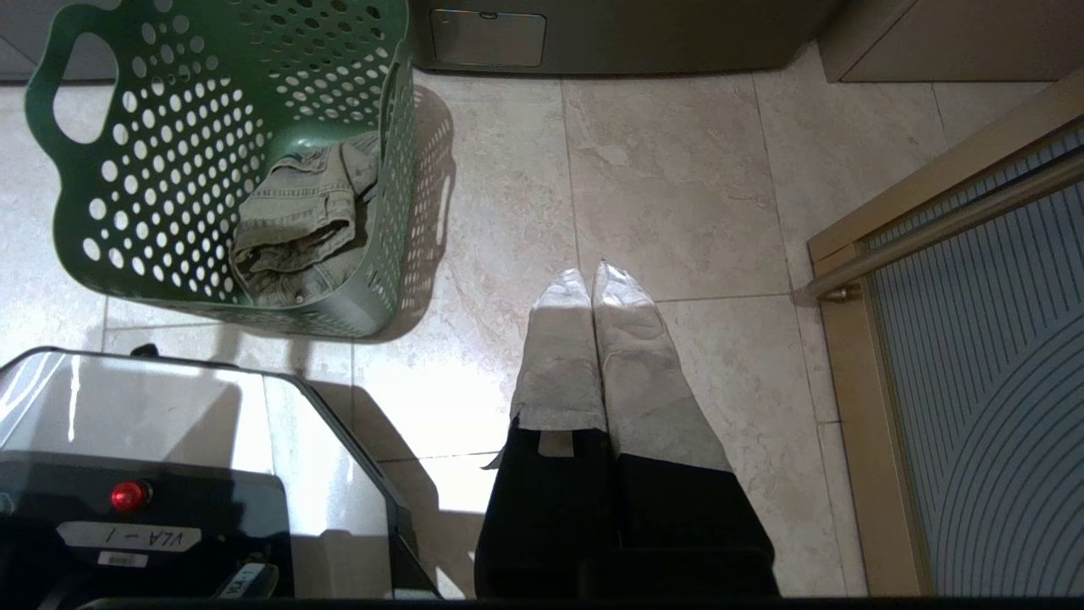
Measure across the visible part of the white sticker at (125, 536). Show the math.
True size: about 12.2 cm
Opposite edges: (57, 533), (199, 540)
Apparent size = sqrt((199 - 57)^2 + (540 - 533)^2) = 142 px
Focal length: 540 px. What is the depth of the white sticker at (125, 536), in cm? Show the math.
Distance = focal length * true size / apparent size = 540 * 12.2 / 142 = 46.4 cm
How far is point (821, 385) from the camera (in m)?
0.832
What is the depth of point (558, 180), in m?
0.872
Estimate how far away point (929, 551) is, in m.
0.675
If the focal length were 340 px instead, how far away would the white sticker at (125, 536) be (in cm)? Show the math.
Distance = focal length * true size / apparent size = 340 * 12.2 / 142 = 29.2 cm
